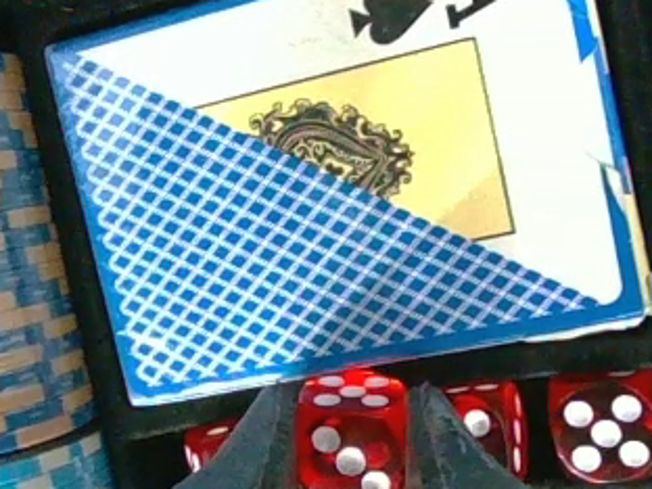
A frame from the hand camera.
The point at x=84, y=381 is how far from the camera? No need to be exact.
16 centimeters

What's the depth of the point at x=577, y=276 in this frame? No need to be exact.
14 centimeters

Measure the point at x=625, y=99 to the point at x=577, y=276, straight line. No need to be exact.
3 centimeters

